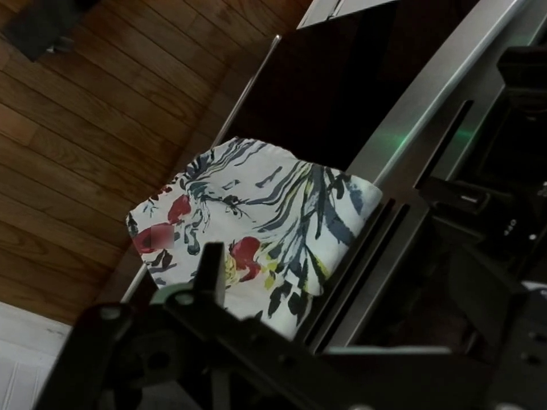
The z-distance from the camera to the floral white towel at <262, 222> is 37.3cm.
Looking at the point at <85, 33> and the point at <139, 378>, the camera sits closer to the point at <139, 378>.
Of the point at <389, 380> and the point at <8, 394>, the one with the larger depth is the point at <8, 394>.
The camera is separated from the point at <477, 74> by 32.8cm.
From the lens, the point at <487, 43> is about 32.5cm away.
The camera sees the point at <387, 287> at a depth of 31.3cm.
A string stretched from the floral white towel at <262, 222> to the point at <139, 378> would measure 26.4cm.
